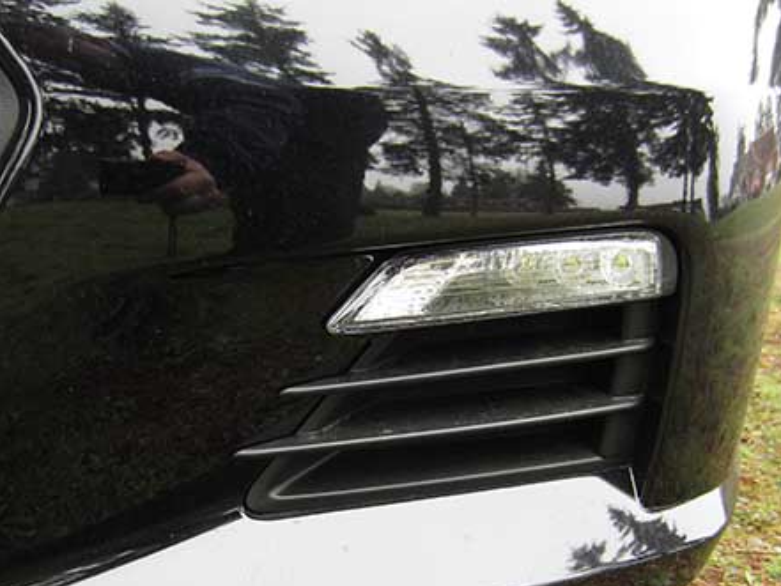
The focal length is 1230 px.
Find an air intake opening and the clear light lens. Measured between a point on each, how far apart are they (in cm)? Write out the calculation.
Air intake opening: pixel (471, 409), depth: about 76.3 cm
Clear light lens: pixel (509, 282), depth: about 71.4 cm
Gap in the image plane: about 7.7 cm
Depth gap = 76.3 - 71.4 = 4.9 cm
Straight-line distance = sqrt(gap in the image plane^2 + depth gap^2) = sqrt(7.7^2 + 4.9^2) = 9.1 cm
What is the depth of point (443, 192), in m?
0.684
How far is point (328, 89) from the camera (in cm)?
66.2
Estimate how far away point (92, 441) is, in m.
0.714
